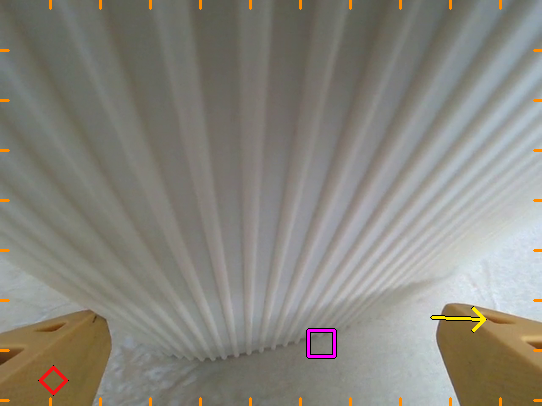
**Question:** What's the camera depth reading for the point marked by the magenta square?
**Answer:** approx. 14.6 cm

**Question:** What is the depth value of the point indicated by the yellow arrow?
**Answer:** approx. 7.8 cm

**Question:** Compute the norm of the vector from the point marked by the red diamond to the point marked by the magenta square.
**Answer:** approx. 10.5 cm

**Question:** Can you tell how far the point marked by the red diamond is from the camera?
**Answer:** approx. 7.2 cm

